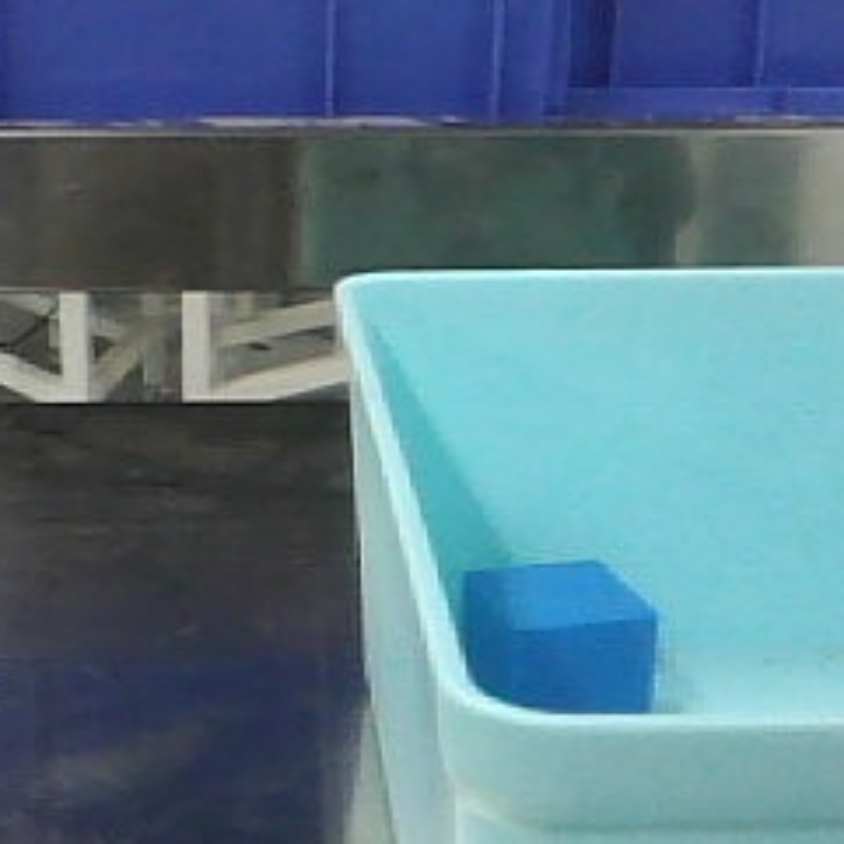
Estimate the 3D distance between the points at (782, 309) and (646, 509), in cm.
5.8
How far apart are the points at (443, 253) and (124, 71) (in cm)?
16.0
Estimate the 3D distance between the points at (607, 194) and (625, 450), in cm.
24.5
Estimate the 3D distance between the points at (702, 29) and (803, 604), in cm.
45.7
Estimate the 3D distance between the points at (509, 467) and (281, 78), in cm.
33.6
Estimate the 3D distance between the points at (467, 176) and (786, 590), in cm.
25.8
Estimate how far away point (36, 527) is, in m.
0.689
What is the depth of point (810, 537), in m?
0.434
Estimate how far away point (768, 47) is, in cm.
79.8
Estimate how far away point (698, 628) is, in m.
0.440
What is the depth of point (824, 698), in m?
0.428
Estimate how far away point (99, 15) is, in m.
0.691
